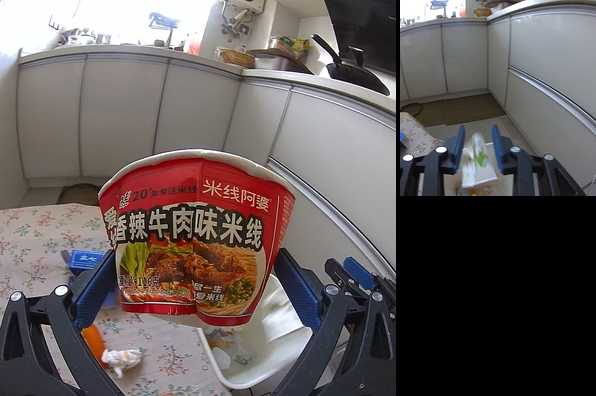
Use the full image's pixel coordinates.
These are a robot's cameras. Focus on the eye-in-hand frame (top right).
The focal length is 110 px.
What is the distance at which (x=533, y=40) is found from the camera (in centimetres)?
43.8

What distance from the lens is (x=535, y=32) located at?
0.41 meters

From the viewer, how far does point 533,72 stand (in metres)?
0.49

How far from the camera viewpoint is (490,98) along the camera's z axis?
1.11 metres

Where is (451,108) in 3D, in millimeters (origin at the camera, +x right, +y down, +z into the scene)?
(-401, 95, 917)

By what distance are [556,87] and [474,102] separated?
78.7 cm

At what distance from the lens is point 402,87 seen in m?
0.76

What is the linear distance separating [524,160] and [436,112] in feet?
3.13

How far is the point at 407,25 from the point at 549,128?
1.17 m

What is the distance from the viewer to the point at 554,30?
1.056 ft

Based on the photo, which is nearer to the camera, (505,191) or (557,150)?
(505,191)

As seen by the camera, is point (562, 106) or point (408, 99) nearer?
point (562, 106)

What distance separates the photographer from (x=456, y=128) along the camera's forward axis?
728mm

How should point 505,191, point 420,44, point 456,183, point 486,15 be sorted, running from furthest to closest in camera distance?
point 486,15 > point 420,44 > point 456,183 > point 505,191

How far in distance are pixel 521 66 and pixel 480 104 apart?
1.858 ft

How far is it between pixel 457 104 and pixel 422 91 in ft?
1.19

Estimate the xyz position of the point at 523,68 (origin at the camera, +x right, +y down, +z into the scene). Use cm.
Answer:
(13.2, -15.0, 56.0)

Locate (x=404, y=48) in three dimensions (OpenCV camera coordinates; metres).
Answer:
(-0.745, -0.428, 0.623)

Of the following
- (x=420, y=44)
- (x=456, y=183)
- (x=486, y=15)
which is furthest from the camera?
(x=486, y=15)

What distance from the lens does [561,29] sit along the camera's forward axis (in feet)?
0.96

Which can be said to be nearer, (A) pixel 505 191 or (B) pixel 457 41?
(A) pixel 505 191

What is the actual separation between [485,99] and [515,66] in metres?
0.56

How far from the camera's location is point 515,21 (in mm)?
507
